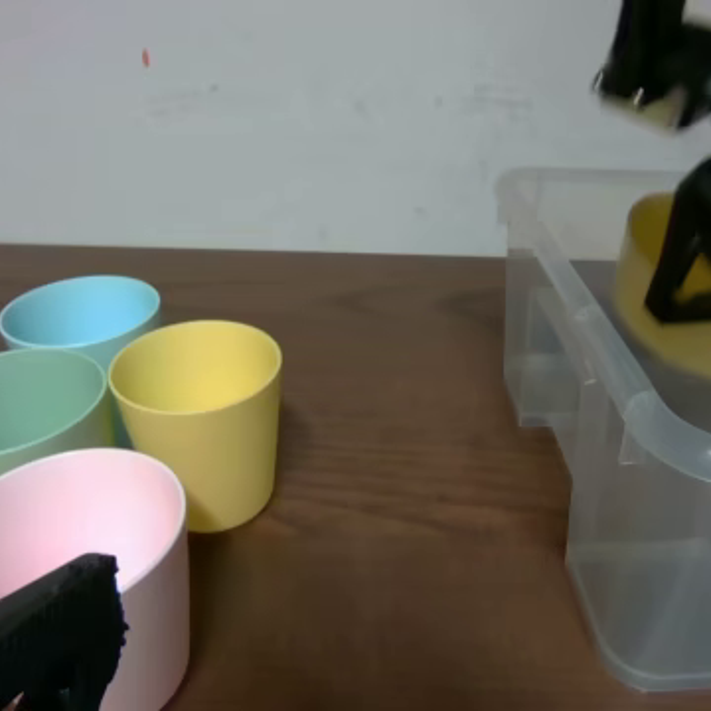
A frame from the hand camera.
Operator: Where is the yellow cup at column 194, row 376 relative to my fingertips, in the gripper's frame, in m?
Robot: 0.114 meters left / 0.083 meters down / 0.223 meters forward
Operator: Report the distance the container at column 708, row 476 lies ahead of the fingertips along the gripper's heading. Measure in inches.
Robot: 2.8 inches
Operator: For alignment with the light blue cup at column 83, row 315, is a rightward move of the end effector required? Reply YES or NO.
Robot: NO
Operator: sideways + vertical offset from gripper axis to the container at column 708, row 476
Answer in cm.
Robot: 8.0 centimeters right / 3.2 centimeters down
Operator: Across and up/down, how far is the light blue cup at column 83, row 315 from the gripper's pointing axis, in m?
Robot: 0.186 meters left / 0.064 meters down
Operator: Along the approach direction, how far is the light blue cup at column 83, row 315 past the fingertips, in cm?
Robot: 26.1 centimeters
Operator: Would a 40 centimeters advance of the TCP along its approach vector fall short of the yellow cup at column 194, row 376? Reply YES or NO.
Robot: NO
